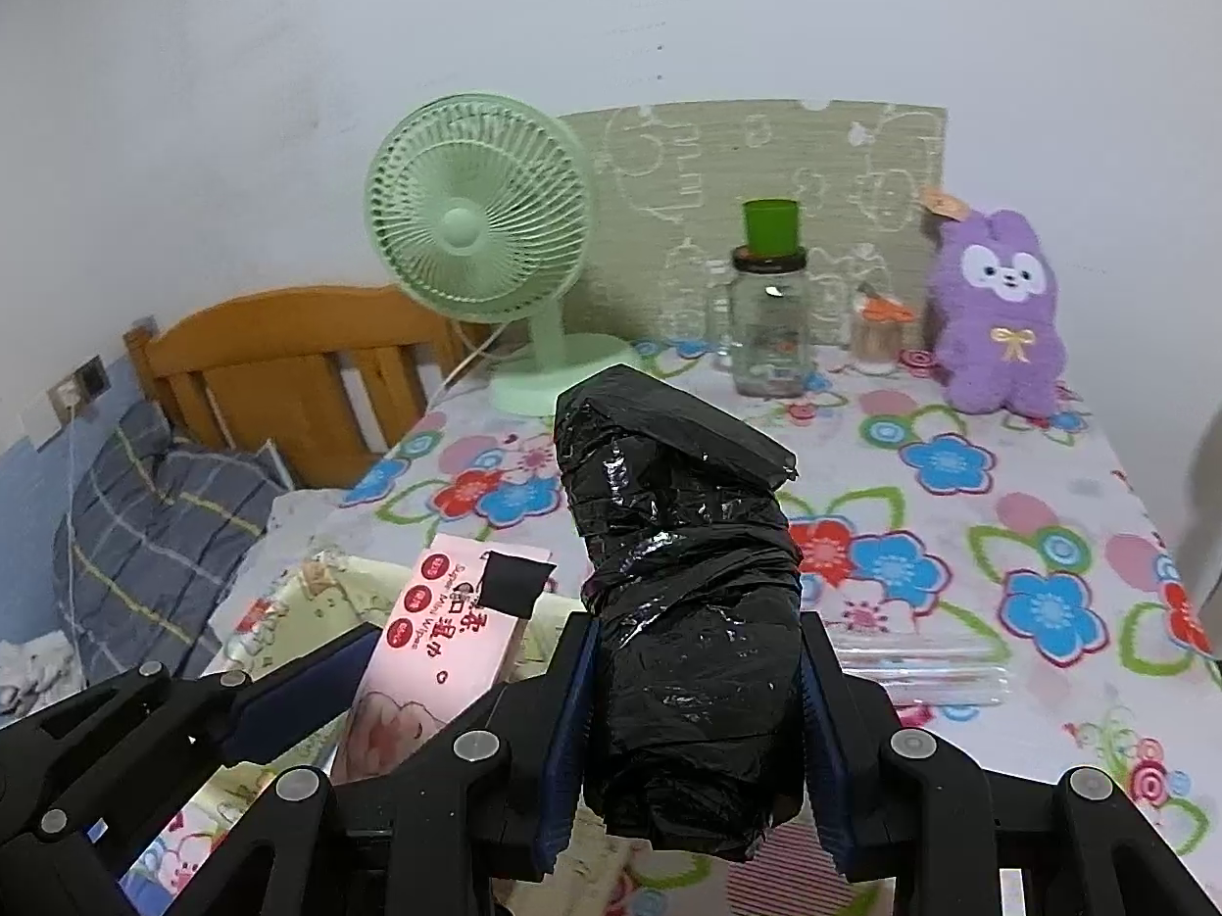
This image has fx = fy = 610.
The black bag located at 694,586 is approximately 1.5 inches in width.
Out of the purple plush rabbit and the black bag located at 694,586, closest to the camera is the black bag.
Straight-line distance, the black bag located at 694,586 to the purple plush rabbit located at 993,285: 21.1 inches.
